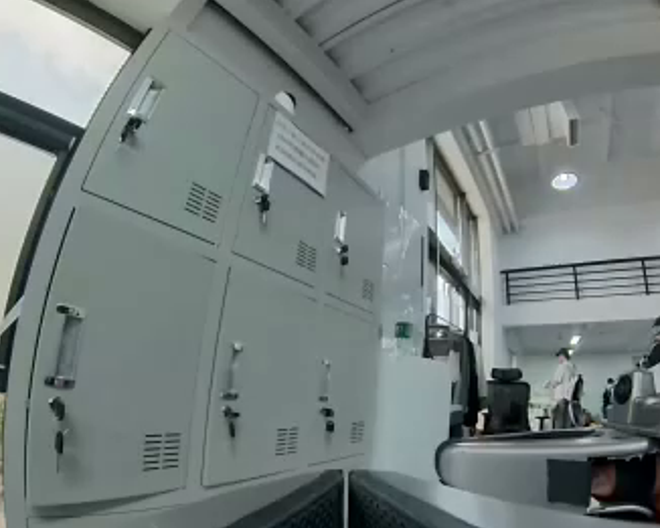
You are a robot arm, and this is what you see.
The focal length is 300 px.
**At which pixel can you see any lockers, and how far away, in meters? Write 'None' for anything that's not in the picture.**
x=120, y=353, 0.38 m

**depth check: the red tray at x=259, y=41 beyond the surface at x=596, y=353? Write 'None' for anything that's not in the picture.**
None

